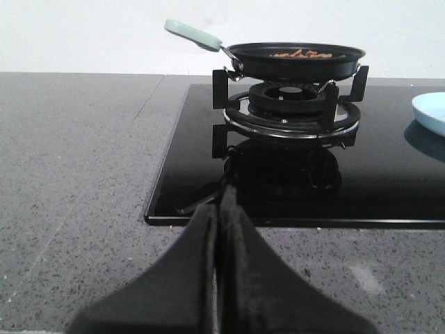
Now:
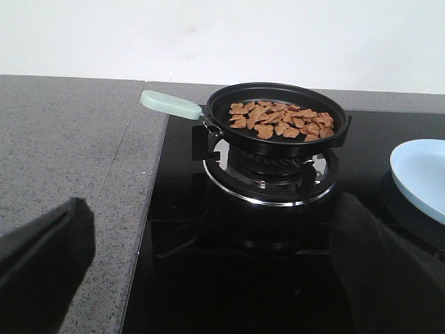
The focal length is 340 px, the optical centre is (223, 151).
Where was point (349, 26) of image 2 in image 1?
[357, 11]
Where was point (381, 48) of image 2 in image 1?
[390, 32]
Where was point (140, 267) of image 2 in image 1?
[165, 174]
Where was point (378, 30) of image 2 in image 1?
[386, 15]
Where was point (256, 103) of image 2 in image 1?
hidden
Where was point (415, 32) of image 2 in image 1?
[422, 15]
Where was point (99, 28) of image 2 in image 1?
[122, 24]
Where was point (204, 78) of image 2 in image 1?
hidden
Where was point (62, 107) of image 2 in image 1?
[87, 89]
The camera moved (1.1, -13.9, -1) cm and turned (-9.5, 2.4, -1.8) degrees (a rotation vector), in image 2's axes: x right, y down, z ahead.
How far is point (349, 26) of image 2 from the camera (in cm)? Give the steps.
In image 1: (357, 11)
Lens distortion: small
Without the rotation = (357, 11) rotated by (9.5, -2.4, 1.8) degrees = (357, -53)
Shift in y = -53 − 26 = -79 px
Pixels from centre = -53 − 151 = -204 px
Depth = (focal length × move down − pixels from centre × move ahead) ÷ shift = (340 × (-13.9) − (-204) × (-1)) ÷ (-79) = (-4726 − 204) ÷ (-79) = -4930 ÷ (-79) = 62.4 cm
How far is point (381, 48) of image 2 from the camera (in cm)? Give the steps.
In image 1: (390, 32)
Lens distortion: small
Without the rotation = (390, 32) rotated by (9.5, -2.4, 1.8) degrees = (389, -27)
Shift in y = -27 − 48 = -75 px
Pixels from centre = -27 − 151 = -178 px
Depth = (focal length × move down − pixels from centre × move ahead) ÷ shift = (340 × (-13.9) − (-178) × (-1)) ÷ (-75) = (-4726 − 178) ÷ (-75) = -4904 ÷ (-75) = 65.4 cm
